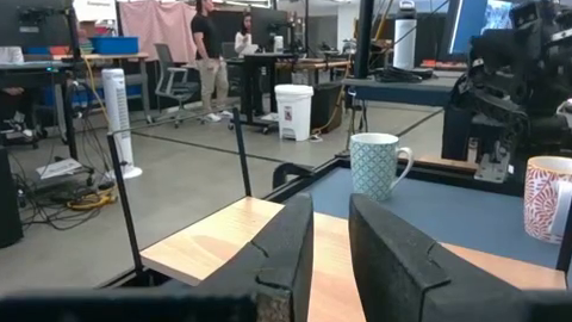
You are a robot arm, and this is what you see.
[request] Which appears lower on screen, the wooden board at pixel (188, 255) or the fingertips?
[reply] the wooden board at pixel (188, 255)
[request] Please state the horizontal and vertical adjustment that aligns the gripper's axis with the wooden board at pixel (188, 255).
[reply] 12.9 centimetres left / 20.6 centimetres down
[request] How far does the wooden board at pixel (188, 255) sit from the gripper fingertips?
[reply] 35.4 centimetres
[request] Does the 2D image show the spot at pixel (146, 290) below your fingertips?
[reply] yes
